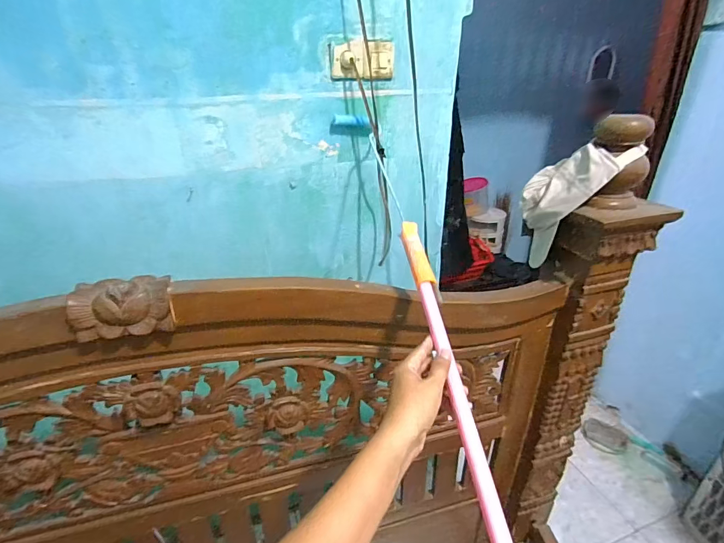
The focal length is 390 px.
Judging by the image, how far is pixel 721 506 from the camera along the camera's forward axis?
1365 mm

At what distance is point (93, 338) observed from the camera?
0.543 metres

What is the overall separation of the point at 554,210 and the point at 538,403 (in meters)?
0.453

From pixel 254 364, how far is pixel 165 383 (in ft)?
0.455

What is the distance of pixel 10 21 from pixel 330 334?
84.8 cm

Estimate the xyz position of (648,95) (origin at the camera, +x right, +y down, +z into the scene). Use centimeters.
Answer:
(111.3, -68.1, 151.1)

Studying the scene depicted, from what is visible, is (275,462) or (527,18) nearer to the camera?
(275,462)

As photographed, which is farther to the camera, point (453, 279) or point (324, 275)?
point (453, 279)

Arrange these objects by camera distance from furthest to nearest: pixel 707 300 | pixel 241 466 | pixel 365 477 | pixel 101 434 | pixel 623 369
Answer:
1. pixel 623 369
2. pixel 707 300
3. pixel 241 466
4. pixel 101 434
5. pixel 365 477

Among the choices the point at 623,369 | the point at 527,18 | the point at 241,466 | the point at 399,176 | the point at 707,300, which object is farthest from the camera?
the point at 527,18

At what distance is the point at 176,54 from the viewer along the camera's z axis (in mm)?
831

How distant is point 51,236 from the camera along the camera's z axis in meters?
0.954

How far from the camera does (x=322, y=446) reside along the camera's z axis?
785 millimetres

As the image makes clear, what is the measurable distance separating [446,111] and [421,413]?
0.882 m

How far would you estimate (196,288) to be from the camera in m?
0.578

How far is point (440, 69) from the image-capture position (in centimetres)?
100.9

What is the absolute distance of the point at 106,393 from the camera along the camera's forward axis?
0.605 meters

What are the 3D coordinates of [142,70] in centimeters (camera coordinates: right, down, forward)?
(-46.4, -42.5, 82.4)

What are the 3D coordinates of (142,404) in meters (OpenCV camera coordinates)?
(-0.351, 0.213, 0.623)

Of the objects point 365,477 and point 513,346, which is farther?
point 513,346

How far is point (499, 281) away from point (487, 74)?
1.255 m

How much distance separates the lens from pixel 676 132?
1.580 metres

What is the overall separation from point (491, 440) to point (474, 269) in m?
1.481
